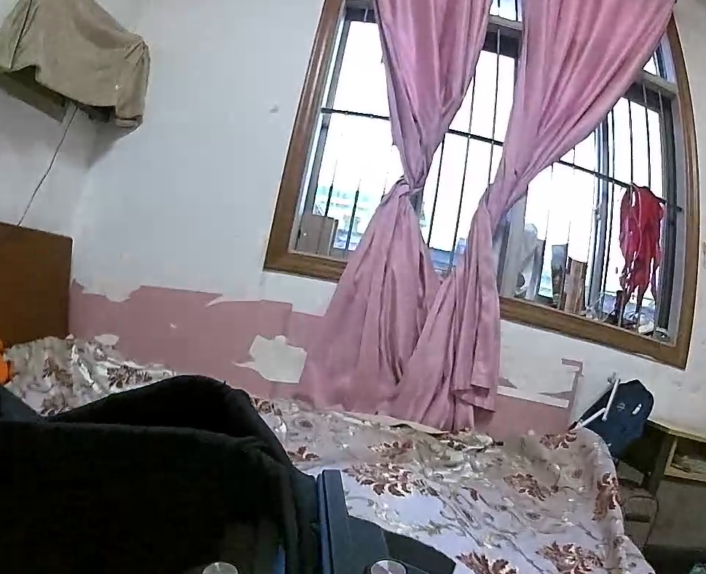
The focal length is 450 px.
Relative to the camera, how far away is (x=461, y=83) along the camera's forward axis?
5.081ft

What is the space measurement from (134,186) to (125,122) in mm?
307

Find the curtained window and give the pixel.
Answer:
[476,184]

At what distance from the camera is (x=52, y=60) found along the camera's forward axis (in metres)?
1.189

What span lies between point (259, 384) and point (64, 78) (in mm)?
1400

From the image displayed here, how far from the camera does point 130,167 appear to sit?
170.7 centimetres

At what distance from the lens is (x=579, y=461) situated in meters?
1.151

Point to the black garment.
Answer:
(60, 462)

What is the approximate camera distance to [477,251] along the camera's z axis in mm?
1568

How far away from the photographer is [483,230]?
158.4 cm

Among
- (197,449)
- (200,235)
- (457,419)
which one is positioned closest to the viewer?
(197,449)

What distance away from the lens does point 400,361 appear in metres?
1.507

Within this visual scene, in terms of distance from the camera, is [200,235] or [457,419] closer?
[457,419]

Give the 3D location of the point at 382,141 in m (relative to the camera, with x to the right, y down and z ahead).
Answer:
(0.127, -0.576, 1.703)

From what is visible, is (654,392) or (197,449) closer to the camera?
(197,449)

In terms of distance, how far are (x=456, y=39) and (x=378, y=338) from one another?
1205mm

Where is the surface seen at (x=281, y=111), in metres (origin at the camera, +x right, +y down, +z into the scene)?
(-0.262, -0.709, 1.688)

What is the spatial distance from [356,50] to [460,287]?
108.8cm

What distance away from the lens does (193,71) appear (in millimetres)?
1733
